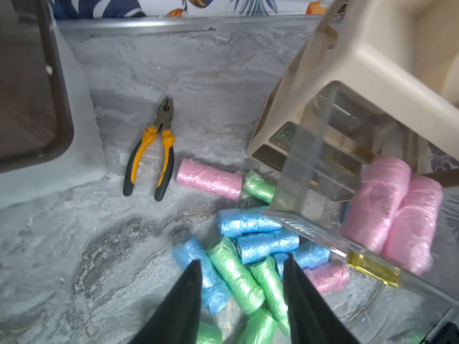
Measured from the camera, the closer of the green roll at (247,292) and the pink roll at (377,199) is the pink roll.
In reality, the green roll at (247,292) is 1.3 inches wide.
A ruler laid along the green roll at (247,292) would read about 4.1 inches.
